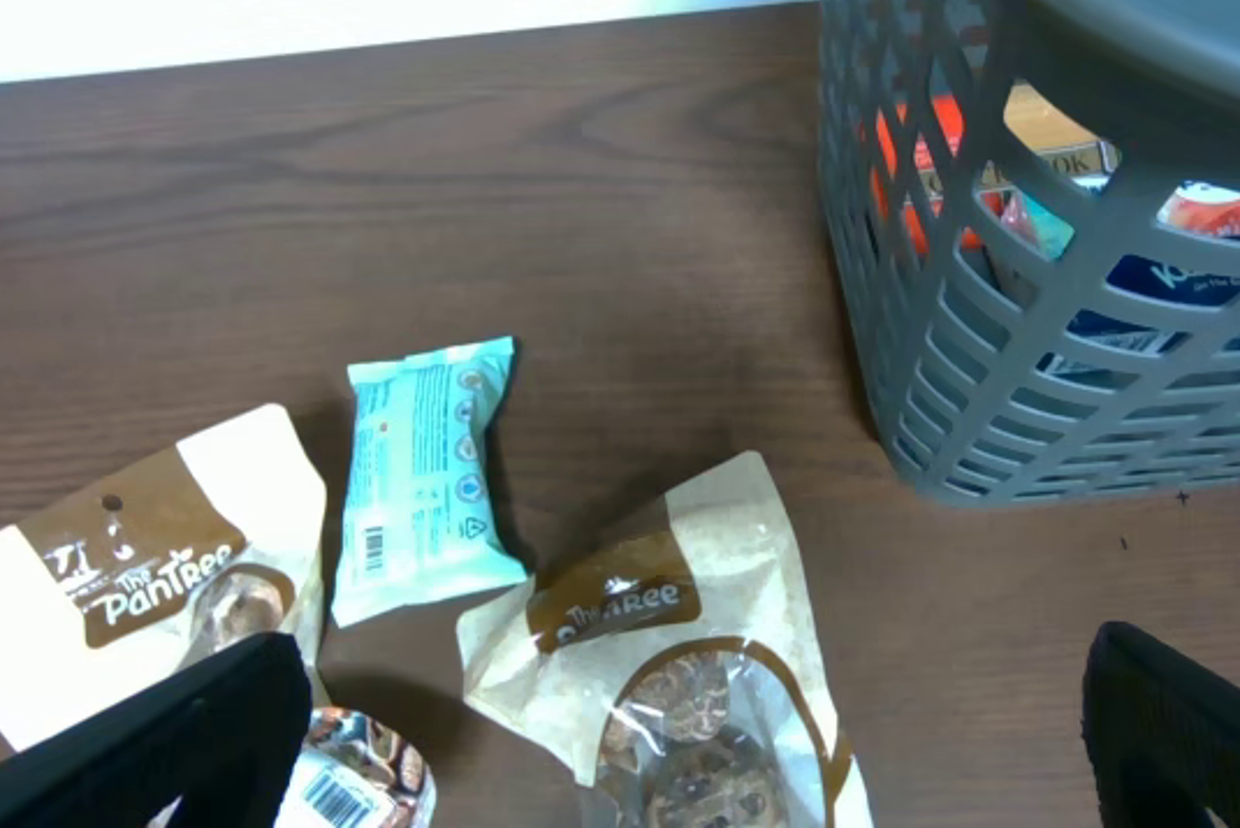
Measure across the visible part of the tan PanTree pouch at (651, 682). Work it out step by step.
Physical size ≈ 12.4 cm
Edge pixels: (505, 723), (815, 637)
Size in pixels = sqrt((815 - 505)^2 + (723 - 637)^2) = 322 px
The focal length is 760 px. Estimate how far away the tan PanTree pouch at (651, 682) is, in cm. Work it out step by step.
Depth = focal length * physical size / size in pixels = 760 * 12.4 / 322 = 29.3 cm
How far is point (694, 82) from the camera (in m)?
0.485
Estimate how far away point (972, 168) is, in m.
0.166
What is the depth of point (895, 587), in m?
0.336
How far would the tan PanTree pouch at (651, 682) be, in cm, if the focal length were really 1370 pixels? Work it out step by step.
Depth = focal length * physical size / size in pixels = 1370 * 12.4 / 322 = 52.8 cm
